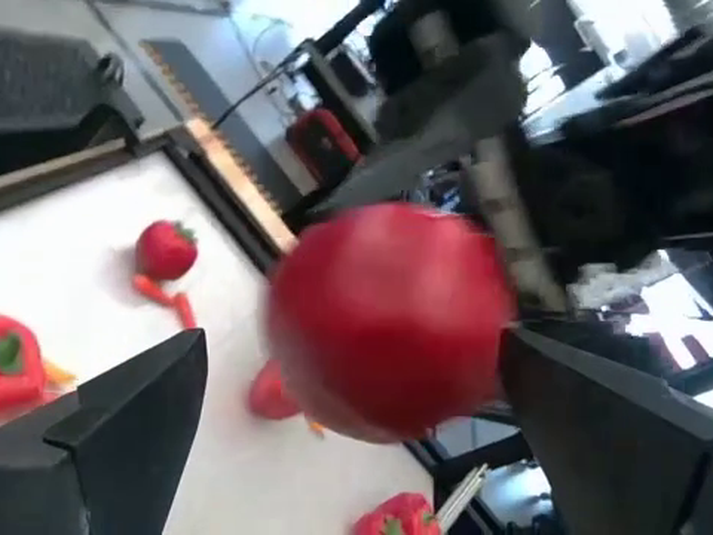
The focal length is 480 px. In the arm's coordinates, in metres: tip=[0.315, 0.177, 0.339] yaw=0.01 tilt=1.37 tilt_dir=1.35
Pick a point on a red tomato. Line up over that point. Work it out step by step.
Red tomato: pixel (388, 314)
Going straight down, the gripper lands at: (352, 356)
Offset right in the image ≈ 0.000 m
Offset up in the image ≈ 0.006 m
Image right, in the arm's axes = (cos(yaw), sin(yaw)) = (cos(0.01), sin(0.01)) = (1.000, 0.010)
Image up, in the arm's axes = (-sin(yaw), cos(yaw)) = (-0.010, 1.000)
Move = offset right * image right + offset up * image up = 0.000 * (1.000, 0.010) + 0.006 * (-0.010, 1.000) = (0.000, 0.006) m
Target = tip + move = (0.315, 0.177) + (0.000, 0.006) = (0.315, 0.183) m
Distance to move = sqrt(0.000^2 + 0.006^2) = 0.006 m
Lined up already (within 0.02 m)? 0.006 < 0.02, so yes
